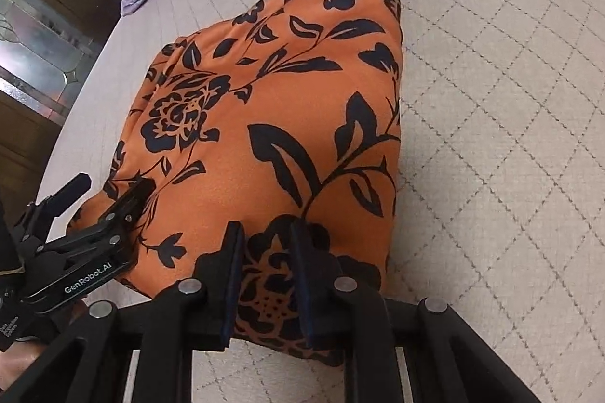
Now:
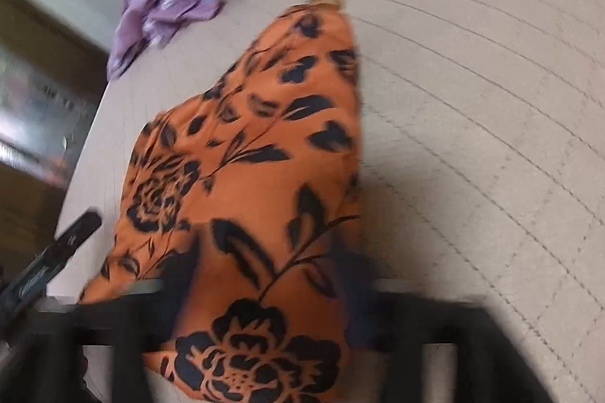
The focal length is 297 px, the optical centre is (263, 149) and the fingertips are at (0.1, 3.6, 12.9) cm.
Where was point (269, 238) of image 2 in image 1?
[316, 144]
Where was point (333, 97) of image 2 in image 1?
[382, 24]
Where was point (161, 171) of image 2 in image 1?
[183, 88]
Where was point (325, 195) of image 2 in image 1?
[375, 108]
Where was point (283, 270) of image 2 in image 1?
[329, 179]
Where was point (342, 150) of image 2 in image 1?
[391, 72]
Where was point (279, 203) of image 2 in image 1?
[329, 109]
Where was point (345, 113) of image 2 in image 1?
[393, 41]
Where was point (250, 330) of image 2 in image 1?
[291, 248]
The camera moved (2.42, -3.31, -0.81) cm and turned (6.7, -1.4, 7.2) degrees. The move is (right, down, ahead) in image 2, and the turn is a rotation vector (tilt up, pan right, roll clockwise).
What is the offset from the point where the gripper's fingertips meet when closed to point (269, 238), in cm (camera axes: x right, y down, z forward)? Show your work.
In image 1: (316, 144)
Lens distortion: small
With the camera's turn undone = (316, 144) rotated by (-6.7, 1.4, -7.2) degrees = (325, 172)
Parallax in y = 172 − 238 = -66 px
Pixels from centre = 172 − 149 = 23 px
Depth = (focal length × move down − pixels from centre × move ahead) ÷ parallax = (297 × (-3.31) − 23 × (-0.81)) ÷ (-66) = (-983.07 − (-18.63)) ÷ (-66) = -964.44 ÷ (-66) = 14.6 cm
Right of the camera = (x − centre x) × depth ÷ focal length = (269 − 263) × 14.6 ÷ 297 = 0.3 cm
Down from the camera = (y − centre y) × depth ÷ focal length = (238 − 149) × 14.6 ÷ 297 = 4.4 cm
Offset = (right, down, depth) − fingertips = (0.3, 4.4, 14.6) − (0.1, 3.6, 12.9) = (0.2, 0.8, 1.7) cm
Would the fingertips close on that exact spot? maybe
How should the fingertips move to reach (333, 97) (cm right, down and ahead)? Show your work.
In image 1: (382, 24)
Lens distortion: too large to triangulate
Depth by eye ≈ 17.0 cm
Right of the camera ≈ 4.2 cm
Down from the camera ≈ -3.1 cm
Offset = (right, down, depth) − fingertips = (4.2, -3.1, 17.0) − (0.1, 3.6, 12.9) = (4.1, -6.7, 4.1) cm
Would the fingertips close on that exact spot? no
